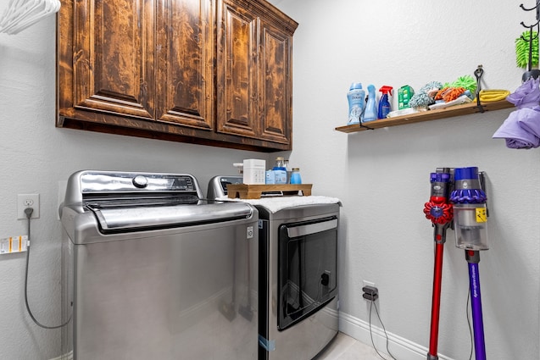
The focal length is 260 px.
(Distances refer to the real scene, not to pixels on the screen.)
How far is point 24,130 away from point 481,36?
7.69ft

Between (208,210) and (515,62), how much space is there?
162 cm

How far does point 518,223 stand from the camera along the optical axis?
1237 mm

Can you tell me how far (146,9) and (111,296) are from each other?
4.64ft

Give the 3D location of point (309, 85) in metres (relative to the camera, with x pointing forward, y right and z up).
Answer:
(2.11, 0.33, 0.77)

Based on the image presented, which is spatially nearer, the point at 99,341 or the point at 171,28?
the point at 99,341

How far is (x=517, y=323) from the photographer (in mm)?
1237

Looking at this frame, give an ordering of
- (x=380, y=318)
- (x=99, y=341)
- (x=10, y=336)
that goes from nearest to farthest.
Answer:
(x=99, y=341), (x=10, y=336), (x=380, y=318)

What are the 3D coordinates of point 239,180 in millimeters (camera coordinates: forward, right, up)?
(1947, -230, -7)

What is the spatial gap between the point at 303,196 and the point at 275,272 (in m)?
0.69

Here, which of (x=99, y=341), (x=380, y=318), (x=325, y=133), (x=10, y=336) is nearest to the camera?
(x=99, y=341)

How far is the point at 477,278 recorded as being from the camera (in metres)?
1.19

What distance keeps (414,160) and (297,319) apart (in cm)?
117

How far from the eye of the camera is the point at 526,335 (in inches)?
47.8

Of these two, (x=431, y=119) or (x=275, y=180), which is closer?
(x=431, y=119)

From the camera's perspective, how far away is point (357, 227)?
6.01 feet

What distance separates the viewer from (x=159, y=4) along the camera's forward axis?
143 centimetres

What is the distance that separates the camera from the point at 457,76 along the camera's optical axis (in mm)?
1409

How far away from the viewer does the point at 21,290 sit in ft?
4.09

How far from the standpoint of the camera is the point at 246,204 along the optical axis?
4.27 ft

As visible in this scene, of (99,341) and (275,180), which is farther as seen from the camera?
(275,180)

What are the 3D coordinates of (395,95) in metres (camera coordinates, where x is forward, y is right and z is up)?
(1.65, 0.80, 0.54)

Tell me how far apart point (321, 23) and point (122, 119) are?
5.42 ft
